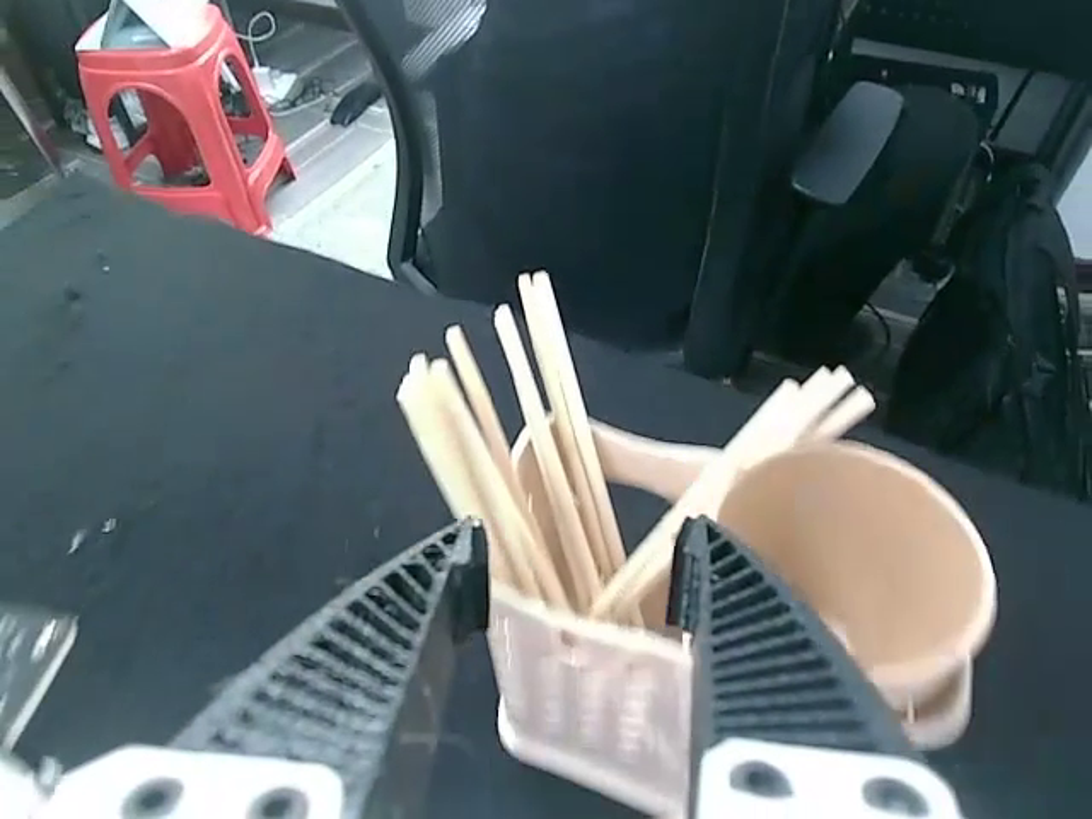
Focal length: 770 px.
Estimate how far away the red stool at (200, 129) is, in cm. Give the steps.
Real size ≈ 32.8 cm
Edges: (109, 164), (264, 105)
Size in the image = √((264 − 109)² + (164 − 105)²) = 166 px
Distance = focal length × real size / size in the image = 770 × 32.8 / 166 = 152.1 cm
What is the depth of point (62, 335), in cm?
51.5
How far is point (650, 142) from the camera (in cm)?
64.7
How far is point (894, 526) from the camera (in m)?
0.248
